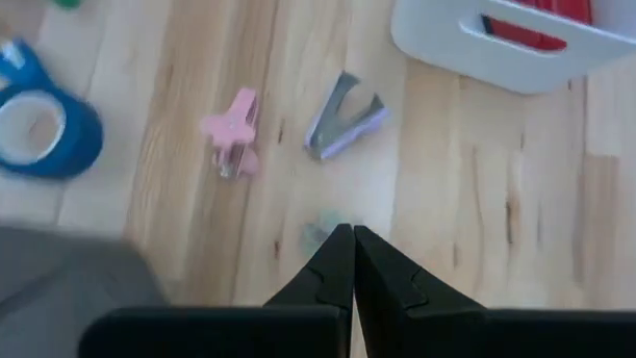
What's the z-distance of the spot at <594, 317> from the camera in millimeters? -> 35
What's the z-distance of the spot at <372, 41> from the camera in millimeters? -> 244
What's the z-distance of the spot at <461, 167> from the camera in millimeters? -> 231
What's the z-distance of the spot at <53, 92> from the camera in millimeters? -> 211
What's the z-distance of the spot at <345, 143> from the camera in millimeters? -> 228
